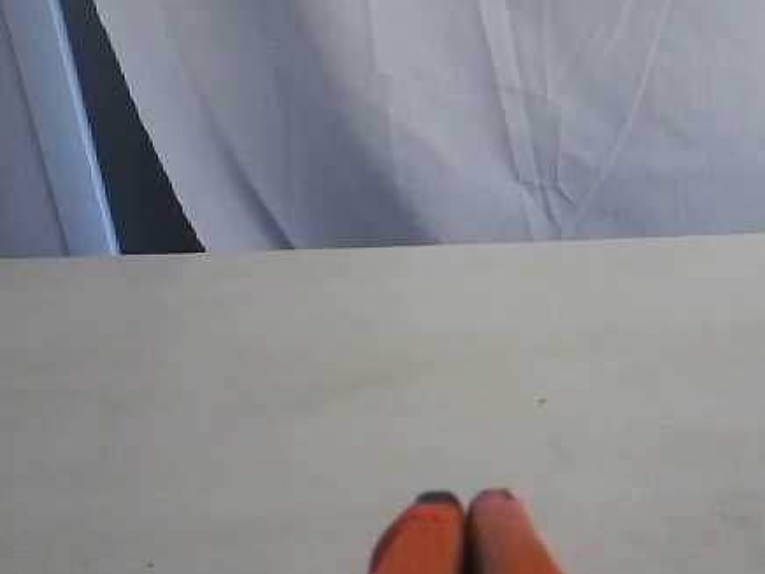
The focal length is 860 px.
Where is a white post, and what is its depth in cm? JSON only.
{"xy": [60, 99], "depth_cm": 73.4}
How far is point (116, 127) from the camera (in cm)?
76.8
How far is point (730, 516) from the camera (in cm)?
39.9
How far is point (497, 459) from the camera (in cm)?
43.8
